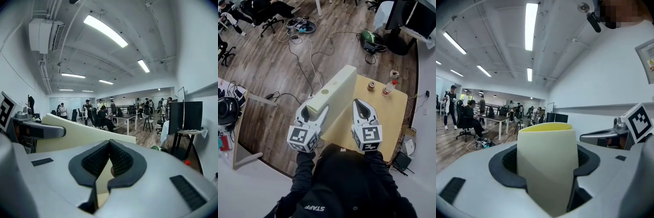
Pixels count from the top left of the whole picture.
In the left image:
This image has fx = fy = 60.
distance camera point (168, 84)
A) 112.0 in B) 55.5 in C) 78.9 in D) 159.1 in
A
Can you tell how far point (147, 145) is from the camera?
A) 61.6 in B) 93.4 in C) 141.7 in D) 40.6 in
A
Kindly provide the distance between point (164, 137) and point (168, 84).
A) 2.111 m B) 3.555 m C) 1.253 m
B
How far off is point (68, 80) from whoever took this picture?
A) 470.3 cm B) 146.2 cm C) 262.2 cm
A
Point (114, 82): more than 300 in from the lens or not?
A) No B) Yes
A
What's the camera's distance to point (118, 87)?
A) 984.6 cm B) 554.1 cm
B
